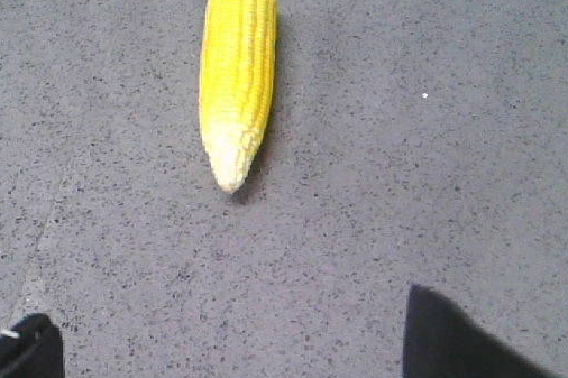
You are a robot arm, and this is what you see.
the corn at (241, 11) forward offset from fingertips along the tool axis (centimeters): 28.2
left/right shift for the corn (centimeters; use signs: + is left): -0.5
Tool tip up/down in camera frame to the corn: up
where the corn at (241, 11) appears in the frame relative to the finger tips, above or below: above
